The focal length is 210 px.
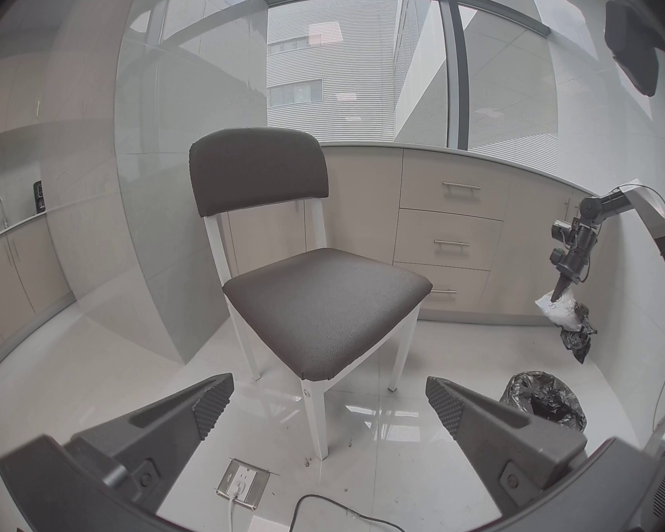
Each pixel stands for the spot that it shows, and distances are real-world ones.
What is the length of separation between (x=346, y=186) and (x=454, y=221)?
449 millimetres

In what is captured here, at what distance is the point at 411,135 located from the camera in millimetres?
1069

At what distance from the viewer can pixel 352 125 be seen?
115.9 cm

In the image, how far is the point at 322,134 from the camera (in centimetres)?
122.1

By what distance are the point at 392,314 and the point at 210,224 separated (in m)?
0.443

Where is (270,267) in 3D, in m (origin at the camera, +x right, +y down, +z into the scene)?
(-0.161, 0.002, 0.525)

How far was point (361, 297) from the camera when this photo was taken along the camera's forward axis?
1.272ft

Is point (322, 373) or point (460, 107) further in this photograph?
point (460, 107)

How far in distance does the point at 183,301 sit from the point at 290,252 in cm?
49.7

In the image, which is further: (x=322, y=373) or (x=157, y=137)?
(x=157, y=137)

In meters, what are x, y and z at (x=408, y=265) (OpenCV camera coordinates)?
(0.323, -0.003, 0.859)

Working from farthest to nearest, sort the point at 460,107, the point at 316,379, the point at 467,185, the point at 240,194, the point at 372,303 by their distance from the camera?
the point at 460,107
the point at 467,185
the point at 240,194
the point at 372,303
the point at 316,379

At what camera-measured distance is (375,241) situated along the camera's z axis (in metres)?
0.838

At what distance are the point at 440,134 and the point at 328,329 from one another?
1.313 meters

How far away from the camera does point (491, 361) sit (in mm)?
723

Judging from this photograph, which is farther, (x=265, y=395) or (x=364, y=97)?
(x=364, y=97)

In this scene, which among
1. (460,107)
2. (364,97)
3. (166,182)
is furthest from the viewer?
(364,97)

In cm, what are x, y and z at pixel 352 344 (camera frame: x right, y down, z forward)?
(2.9, 11.2, 28.5)

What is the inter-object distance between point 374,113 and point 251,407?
1.600 meters

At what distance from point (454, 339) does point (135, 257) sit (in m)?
1.318

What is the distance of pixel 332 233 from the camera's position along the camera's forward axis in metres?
0.856

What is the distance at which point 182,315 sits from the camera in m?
0.688

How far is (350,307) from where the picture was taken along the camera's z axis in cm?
35.8
